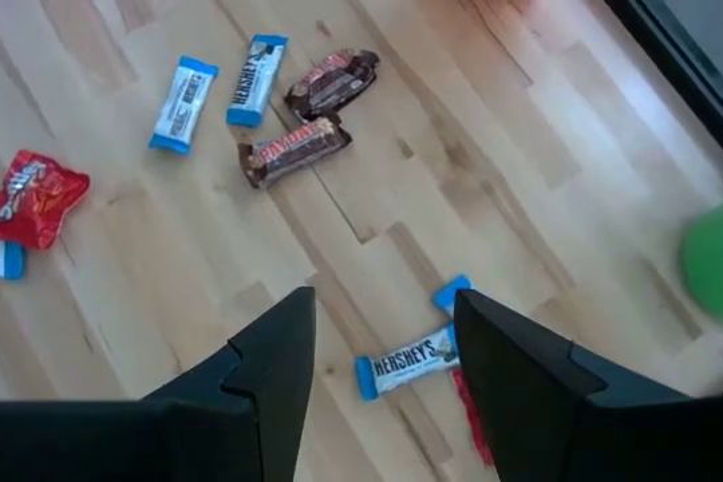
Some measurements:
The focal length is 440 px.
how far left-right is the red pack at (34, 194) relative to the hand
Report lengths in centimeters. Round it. About 26 centimeters to the left.
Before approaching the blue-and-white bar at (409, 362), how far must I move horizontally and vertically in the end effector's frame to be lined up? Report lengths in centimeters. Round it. You'd move 3 centimeters to the right and 16 centimeters down.
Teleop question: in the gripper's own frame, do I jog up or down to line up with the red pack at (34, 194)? In gripper coordinates, the vertical direction toward the red pack at (34, 194) is down.
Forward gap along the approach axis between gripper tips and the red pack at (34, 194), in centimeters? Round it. The red pack at (34, 194) is 23 centimeters ahead.
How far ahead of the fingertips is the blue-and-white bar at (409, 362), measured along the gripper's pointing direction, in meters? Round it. I'd say 0.19 meters.
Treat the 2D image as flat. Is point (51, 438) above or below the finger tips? In the 2D image, point (51, 438) is below the finger tips.
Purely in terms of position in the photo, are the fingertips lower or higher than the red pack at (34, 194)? The fingertips are lower in the photo.
